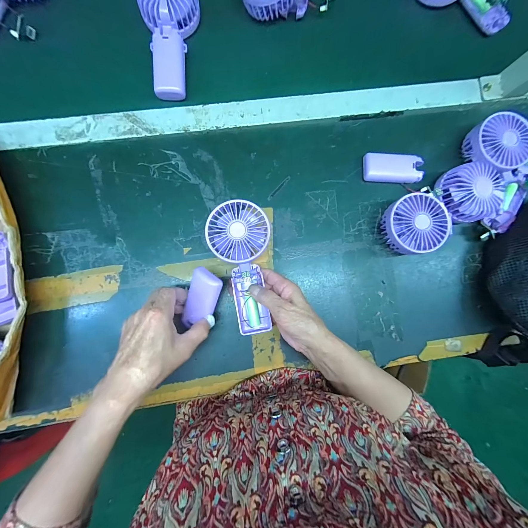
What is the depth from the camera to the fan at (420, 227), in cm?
35.3
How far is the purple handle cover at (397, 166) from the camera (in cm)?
37.1
